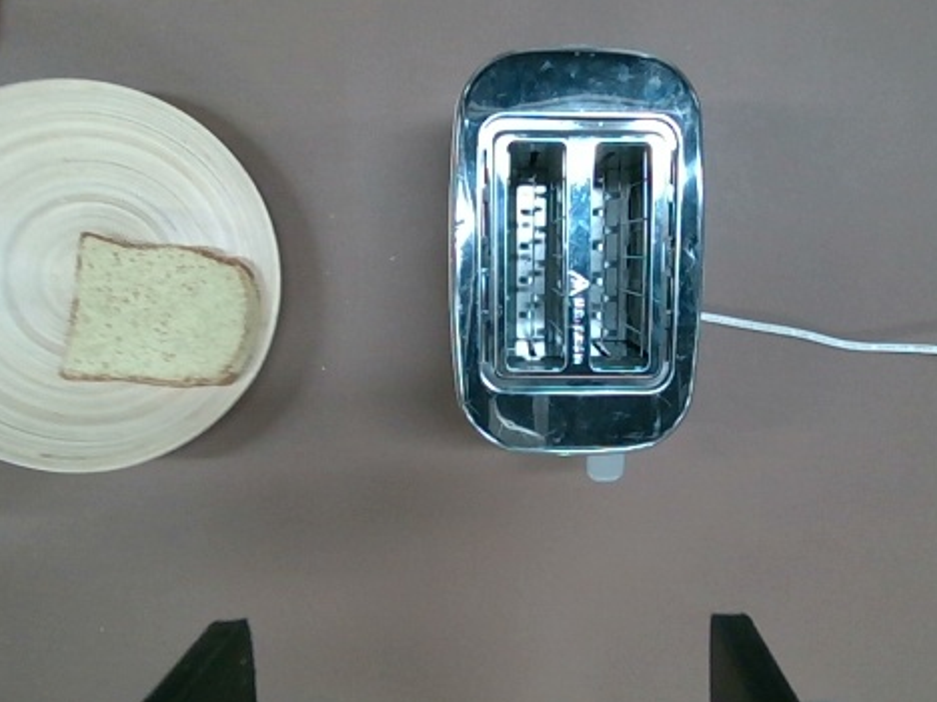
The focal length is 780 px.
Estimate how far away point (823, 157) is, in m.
0.645
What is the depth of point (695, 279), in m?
0.482
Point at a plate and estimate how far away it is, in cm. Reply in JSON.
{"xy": [7, 207], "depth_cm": 61.0}
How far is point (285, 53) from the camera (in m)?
0.625
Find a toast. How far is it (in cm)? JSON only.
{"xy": [157, 309], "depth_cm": 63.0}
